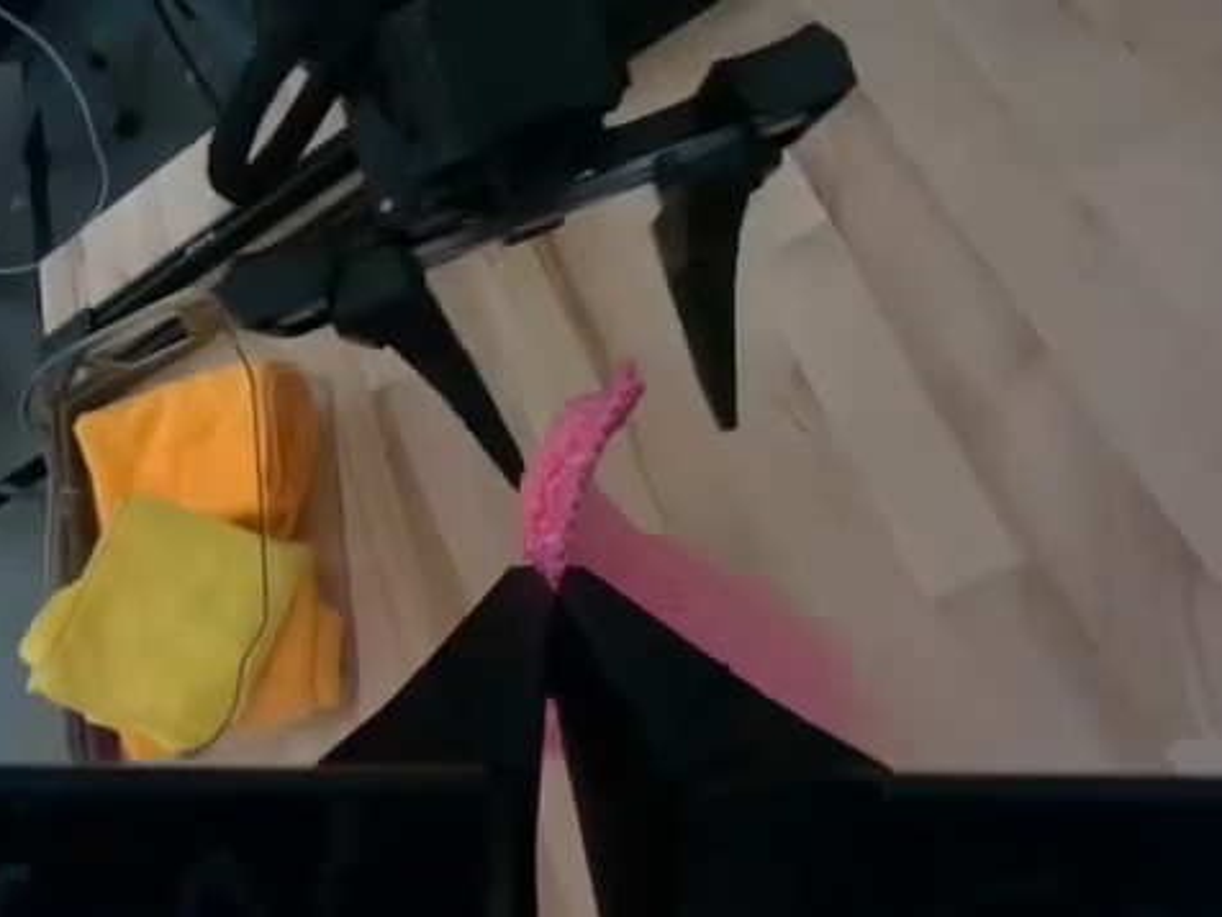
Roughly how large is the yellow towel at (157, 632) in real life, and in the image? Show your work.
True size ≈ 11.0 cm
Opposite edges: (107, 723), (219, 521)
Apparent size = √((219 - 107)² + (723 - 521)²) = 231 px
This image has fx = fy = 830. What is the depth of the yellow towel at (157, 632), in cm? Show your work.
Depth = focal length · true size / apparent size = 830 · 11.0 / 231 = 39.5 cm
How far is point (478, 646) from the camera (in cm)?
8.0
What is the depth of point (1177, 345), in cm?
33.5
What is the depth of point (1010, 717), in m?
0.328
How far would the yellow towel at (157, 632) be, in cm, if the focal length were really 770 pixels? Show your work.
Depth = focal length · true size / apparent size = 770 · 11.0 / 231 = 36.7 cm
